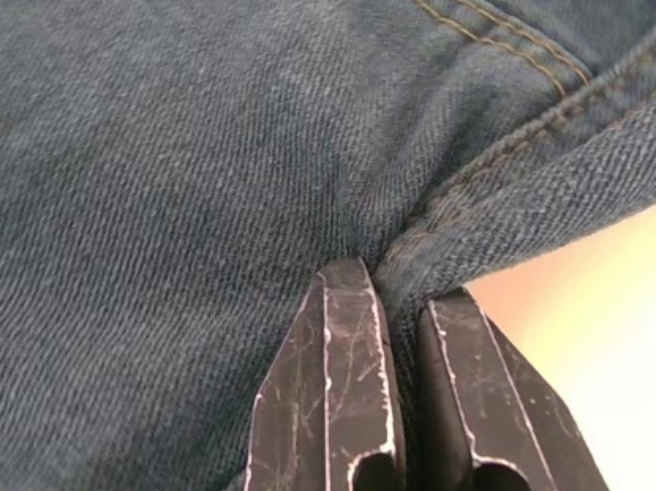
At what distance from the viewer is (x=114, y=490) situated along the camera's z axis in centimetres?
9.1

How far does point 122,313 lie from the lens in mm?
102

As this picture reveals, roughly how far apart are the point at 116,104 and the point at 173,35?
0.017 metres

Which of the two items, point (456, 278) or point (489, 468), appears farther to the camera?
point (456, 278)

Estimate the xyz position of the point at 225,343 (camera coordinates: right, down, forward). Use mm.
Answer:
(-16, 15, 99)

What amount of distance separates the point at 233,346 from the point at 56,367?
0.090ft

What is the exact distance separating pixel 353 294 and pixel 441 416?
0.021m

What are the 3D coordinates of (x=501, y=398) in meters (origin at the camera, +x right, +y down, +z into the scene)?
(0.018, 0.016, 0.066)

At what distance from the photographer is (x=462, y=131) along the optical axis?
0.340ft

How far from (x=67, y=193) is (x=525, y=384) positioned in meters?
0.079

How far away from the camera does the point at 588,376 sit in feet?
0.346

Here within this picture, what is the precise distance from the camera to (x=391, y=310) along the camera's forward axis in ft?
0.274

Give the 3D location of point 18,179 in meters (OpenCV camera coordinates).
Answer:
(-0.053, -0.011, 0.106)

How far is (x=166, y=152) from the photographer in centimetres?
10.7

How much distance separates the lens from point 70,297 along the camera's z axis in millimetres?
102

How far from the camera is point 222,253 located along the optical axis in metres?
0.104

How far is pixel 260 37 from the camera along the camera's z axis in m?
0.112

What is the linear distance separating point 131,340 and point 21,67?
55 mm

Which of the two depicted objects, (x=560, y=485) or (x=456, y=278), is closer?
(x=560, y=485)

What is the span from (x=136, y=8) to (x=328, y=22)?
0.119ft

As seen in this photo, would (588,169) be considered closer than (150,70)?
Yes

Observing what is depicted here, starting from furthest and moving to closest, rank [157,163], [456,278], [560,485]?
[157,163]
[456,278]
[560,485]

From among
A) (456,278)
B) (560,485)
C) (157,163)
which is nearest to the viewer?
(560,485)
